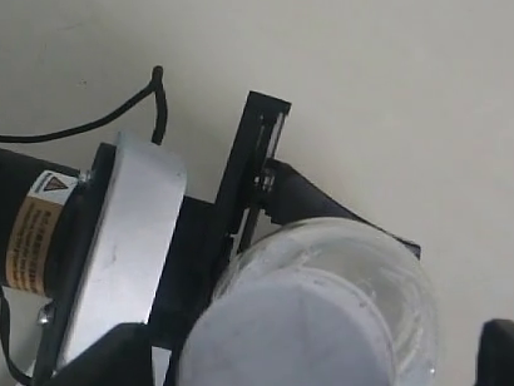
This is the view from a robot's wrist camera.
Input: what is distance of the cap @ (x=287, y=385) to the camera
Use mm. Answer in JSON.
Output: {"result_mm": 105}
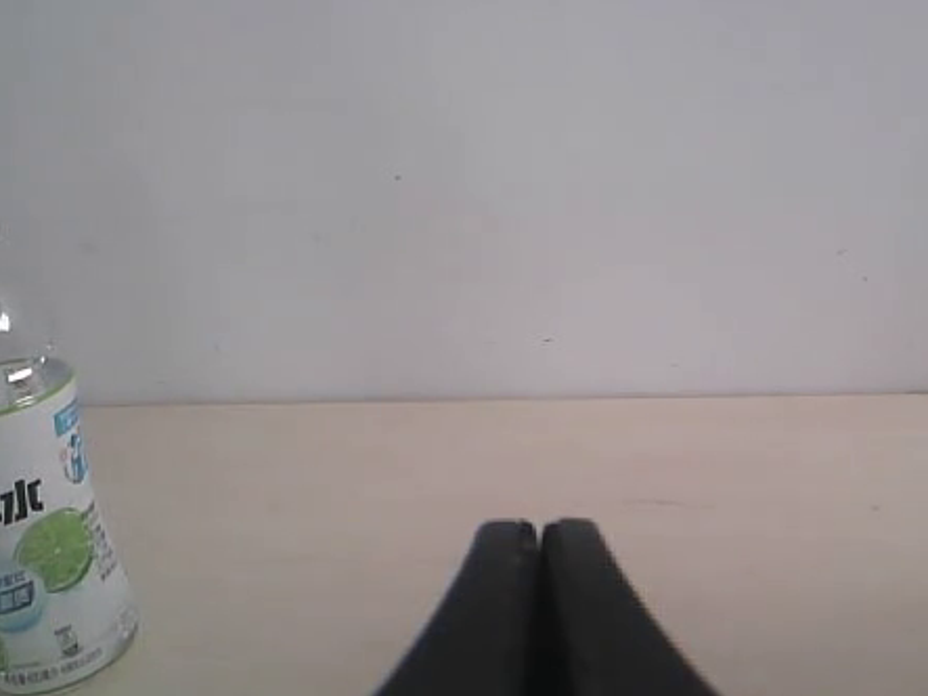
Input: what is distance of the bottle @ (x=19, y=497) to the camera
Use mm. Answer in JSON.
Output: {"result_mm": 419}
